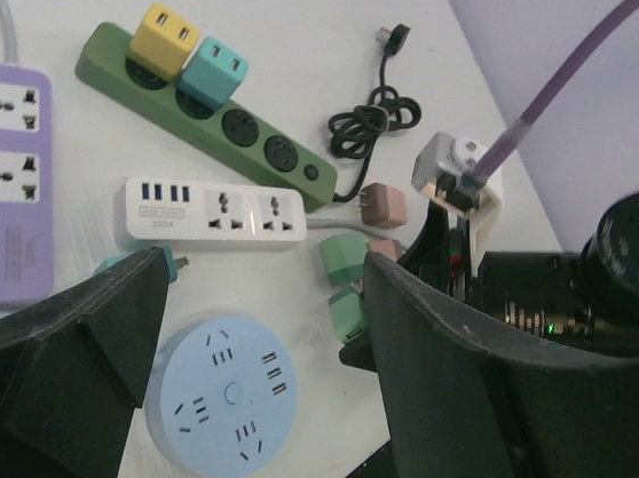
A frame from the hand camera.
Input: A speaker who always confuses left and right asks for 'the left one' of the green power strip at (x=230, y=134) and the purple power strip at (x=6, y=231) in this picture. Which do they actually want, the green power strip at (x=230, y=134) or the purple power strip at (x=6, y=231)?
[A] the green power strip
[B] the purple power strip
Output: A
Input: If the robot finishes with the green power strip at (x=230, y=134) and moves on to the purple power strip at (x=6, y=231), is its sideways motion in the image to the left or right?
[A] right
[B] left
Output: B
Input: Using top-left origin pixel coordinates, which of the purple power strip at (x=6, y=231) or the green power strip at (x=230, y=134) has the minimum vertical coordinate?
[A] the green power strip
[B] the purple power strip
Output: A
